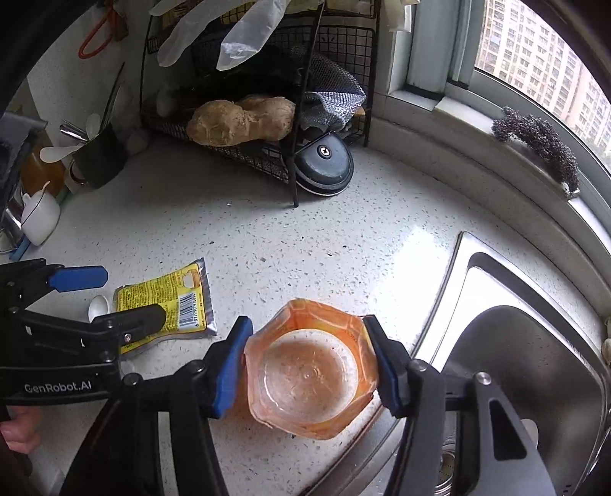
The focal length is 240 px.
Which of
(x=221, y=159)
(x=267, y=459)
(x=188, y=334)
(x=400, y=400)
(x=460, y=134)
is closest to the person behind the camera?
(x=400, y=400)

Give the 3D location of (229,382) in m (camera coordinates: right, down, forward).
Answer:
(-0.030, 0.048, 0.078)

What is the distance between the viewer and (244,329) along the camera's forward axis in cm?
10.4

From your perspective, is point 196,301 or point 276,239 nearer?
point 196,301

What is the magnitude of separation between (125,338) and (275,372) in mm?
77

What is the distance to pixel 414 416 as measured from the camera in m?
0.052

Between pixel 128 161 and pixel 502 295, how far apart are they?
1.960ft

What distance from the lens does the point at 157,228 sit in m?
0.223

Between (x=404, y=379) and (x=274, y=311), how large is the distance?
122 mm

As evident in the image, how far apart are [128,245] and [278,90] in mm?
233

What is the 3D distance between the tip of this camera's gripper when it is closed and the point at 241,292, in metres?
0.080

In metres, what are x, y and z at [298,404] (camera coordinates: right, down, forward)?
(-0.004, 0.061, 0.085)

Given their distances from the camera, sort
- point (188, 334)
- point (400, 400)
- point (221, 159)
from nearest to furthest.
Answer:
point (400, 400) < point (188, 334) < point (221, 159)

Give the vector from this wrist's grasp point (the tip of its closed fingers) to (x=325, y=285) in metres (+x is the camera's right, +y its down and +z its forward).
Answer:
(0.014, -0.015, 0.061)

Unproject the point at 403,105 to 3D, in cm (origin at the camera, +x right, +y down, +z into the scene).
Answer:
(11.3, -18.3, 21.4)

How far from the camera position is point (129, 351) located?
0.149m

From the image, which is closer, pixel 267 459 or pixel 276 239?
pixel 267 459

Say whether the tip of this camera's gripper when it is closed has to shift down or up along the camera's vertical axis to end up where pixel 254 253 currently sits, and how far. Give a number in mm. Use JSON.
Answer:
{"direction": "up", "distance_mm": 42}

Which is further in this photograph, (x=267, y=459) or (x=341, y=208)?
(x=341, y=208)

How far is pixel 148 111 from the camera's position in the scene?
0.950ft

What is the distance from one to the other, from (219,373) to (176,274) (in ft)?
0.470

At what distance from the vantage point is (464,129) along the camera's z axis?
0.182 m

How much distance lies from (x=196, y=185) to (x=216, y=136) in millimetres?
103

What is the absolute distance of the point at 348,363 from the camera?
0.093 m

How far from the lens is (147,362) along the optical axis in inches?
5.80

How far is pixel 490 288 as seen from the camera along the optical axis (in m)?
0.186

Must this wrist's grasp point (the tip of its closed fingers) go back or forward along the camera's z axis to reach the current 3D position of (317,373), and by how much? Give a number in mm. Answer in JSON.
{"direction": "back", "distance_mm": 37}
